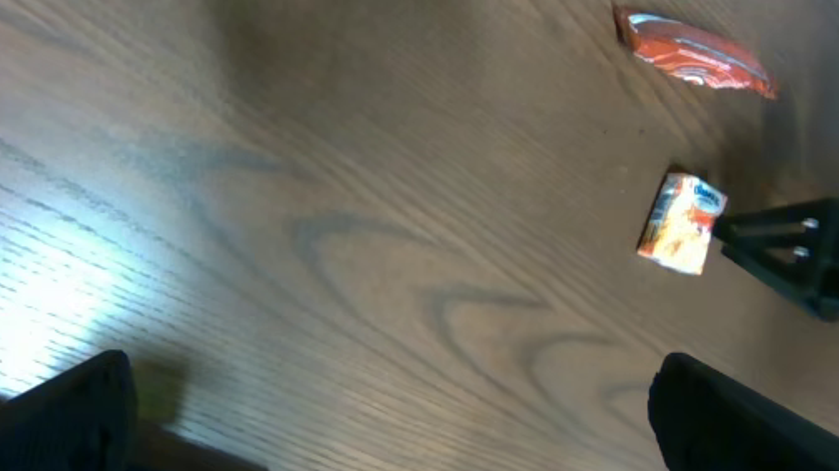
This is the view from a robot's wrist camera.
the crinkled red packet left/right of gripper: right
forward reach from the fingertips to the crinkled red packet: 14.5 in
